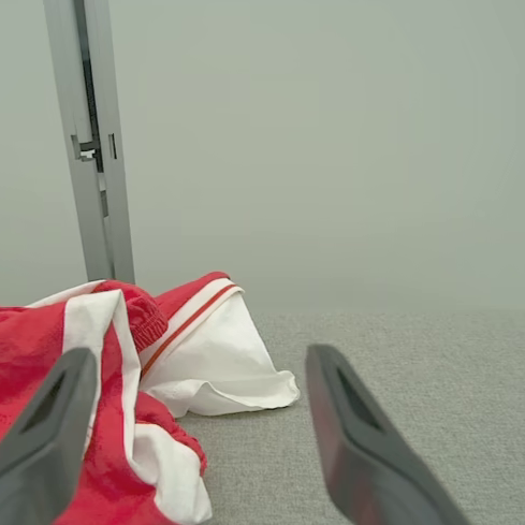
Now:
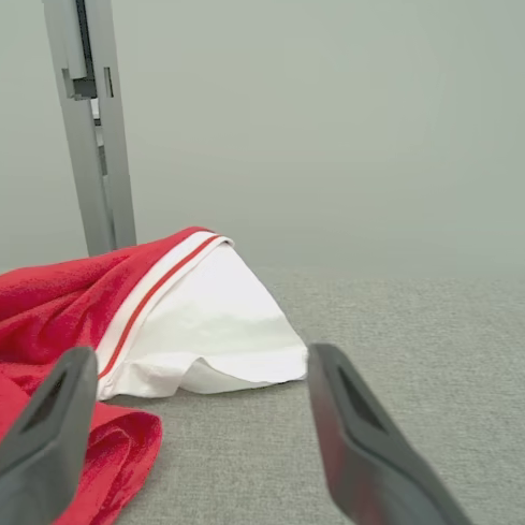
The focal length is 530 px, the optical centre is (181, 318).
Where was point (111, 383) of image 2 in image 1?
[133, 407]
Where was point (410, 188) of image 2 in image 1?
[381, 238]
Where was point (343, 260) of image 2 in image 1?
[323, 301]
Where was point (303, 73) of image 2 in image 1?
[284, 139]
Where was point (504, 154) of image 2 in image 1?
[462, 208]
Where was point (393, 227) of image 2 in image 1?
[367, 272]
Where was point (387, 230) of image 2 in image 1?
[361, 274]
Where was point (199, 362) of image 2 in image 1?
[205, 387]
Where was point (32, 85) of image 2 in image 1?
[43, 146]
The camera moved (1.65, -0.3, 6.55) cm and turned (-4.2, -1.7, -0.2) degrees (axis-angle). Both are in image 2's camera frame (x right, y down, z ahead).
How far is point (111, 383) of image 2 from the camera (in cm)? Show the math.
Same point in image 1: (133, 407)
Lens distortion: small
Without the rotation = (133, 407) rotated by (4.2, 1.7, 0.2) degrees = (149, 367)
Disparity in x = 149 − 111 = 38 px
Pixels from centre = 149 − 181 = -32 px
Depth = (focal length × move right − pixels from centre × move ahead) ÷ disparity = (530 × 1.65 − (-32) × 6.55) ÷ 38 = (874.5 − (-209.6)) ÷ 38 = 1084.1 ÷ 38 = 28.5 cm
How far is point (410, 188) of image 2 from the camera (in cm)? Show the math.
Same point in image 1: (381, 238)
Lens distortion: small
Without the rotation = (381, 238) rotated by (4.2, 1.7, 0.2) degrees = (402, 197)
Disparity in y = 197 − 188 = 9 px, too small to triangulate
Depth ≈ 68.0 cm
